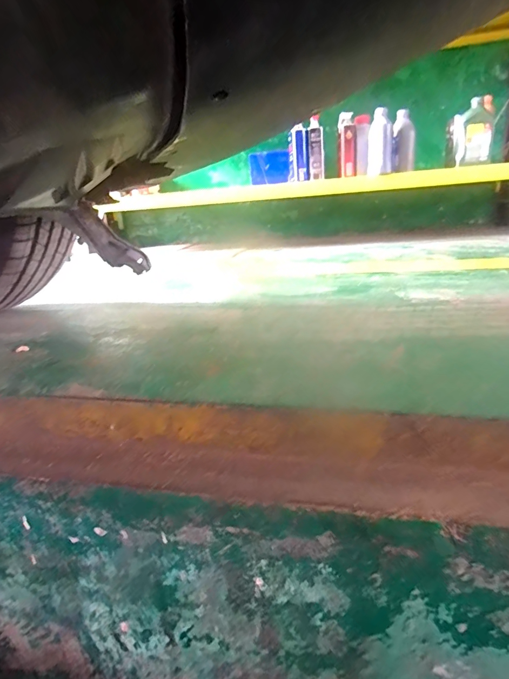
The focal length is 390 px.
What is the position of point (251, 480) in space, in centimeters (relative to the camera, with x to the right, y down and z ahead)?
(-0.3, 12.9, 35.7)

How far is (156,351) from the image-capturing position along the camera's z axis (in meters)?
0.53

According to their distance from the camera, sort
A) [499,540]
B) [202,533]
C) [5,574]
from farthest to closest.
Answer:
1. [5,574]
2. [202,533]
3. [499,540]

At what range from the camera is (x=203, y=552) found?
367 mm

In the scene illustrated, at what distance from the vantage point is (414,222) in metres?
1.79

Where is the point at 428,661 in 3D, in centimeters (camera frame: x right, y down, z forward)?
(15.4, 28.5, 34.6)

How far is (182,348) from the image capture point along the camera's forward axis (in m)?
0.53

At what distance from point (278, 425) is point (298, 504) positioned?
74 millimetres

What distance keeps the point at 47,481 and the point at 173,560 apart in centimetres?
14.7

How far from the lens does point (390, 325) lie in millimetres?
551

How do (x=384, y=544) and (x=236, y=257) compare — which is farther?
(x=236, y=257)

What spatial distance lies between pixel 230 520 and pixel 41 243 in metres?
0.58

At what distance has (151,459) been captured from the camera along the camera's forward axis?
401 mm

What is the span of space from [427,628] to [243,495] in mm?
192

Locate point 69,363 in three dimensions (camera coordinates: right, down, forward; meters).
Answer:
(-0.241, 0.031, 0.512)

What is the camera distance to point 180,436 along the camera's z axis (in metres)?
0.41

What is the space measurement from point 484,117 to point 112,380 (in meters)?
1.49

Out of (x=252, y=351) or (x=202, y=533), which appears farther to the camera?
(x=252, y=351)

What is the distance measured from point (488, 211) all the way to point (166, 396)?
183.3cm

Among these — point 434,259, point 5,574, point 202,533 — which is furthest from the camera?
point 434,259

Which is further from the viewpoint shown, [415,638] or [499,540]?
[415,638]

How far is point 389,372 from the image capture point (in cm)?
41.4

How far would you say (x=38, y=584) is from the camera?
0.44m
